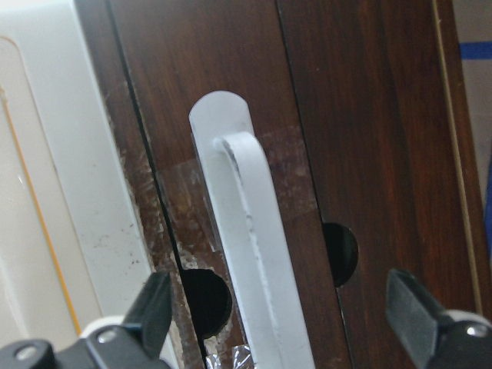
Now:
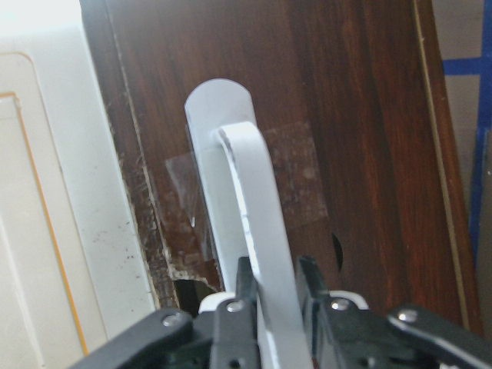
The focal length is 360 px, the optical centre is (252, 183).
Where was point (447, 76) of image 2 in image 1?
[464, 60]
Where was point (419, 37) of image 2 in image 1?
[435, 18]
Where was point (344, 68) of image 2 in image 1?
[359, 52]
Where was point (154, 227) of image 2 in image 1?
[161, 230]
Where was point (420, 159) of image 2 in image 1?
[437, 148]
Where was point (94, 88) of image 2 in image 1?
[89, 76]
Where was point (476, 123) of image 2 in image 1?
out of view
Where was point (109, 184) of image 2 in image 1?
[110, 183]
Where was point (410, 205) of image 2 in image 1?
[427, 197]
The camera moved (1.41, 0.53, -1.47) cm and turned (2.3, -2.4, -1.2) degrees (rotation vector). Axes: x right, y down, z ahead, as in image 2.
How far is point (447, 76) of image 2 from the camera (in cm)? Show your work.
Same point in image 1: (464, 60)
Lens distortion: small
Corrected for the turn = (464, 60) rotated by (-2.3, 2.4, 1.2) degrees = (484, 78)
Shift in x = 484 - 447 = 37 px
Pixels from centre = 484 - 252 = 232 px
Depth = (focal length * move right - pixels from centre * move ahead) / shift = (360 * 1.41 - 232 * (-1.47)) / 37 = (507.6 - (-341.04)) / 37 = 848.64 / 37 = 22.9 cm
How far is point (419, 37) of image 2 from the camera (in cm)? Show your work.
Same point in image 1: (435, 18)
Lens distortion: small
Corrected for the turn = (435, 18) rotated by (-2.3, 2.4, 1.2) degrees = (454, 36)
Shift in x = 454 - 419 = 35 px
Pixels from centre = 454 - 252 = 202 px
Depth = (focal length * move right - pixels from centre * move ahead) / shift = (360 * 1.41 - 202 * (-1.47)) / 35 = (507.6 - (-296.94)) / 35 = 804.54 / 35 = 23.0 cm
